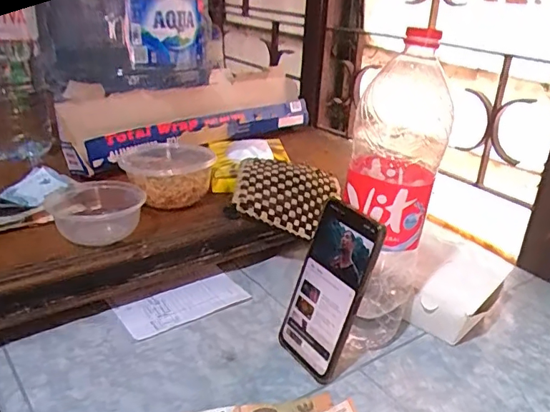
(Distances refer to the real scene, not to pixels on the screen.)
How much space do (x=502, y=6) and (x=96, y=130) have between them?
65.1 cm

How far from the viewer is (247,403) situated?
43.8cm

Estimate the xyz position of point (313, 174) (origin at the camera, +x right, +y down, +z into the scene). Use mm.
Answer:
(54, -44, 682)

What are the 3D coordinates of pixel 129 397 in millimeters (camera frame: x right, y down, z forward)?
(-129, 171, 446)

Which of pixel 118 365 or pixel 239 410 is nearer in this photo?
pixel 239 410

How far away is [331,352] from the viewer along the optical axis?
45.9 centimetres

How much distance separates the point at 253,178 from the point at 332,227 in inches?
7.72

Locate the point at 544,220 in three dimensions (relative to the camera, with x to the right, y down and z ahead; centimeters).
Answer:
(37.4, 2.1, 65.7)

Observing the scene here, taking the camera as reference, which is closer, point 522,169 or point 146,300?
point 146,300

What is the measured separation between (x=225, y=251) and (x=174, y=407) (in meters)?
0.225

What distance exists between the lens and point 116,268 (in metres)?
0.541

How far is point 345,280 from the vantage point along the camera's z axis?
45.1cm

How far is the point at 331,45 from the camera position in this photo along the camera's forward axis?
36.82 inches

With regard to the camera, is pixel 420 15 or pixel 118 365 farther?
pixel 420 15

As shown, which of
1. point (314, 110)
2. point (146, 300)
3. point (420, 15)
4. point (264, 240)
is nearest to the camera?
point (146, 300)

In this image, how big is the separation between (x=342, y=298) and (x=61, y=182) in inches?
15.14

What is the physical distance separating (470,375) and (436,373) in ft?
0.117

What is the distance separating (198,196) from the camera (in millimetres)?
620

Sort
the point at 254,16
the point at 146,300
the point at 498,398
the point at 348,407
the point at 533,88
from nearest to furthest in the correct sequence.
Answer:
the point at 348,407
the point at 498,398
the point at 146,300
the point at 533,88
the point at 254,16

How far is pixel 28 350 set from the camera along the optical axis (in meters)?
0.497

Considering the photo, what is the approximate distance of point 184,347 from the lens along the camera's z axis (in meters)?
0.506

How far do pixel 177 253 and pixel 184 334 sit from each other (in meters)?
0.099

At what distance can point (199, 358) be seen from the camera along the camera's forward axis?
0.496 metres
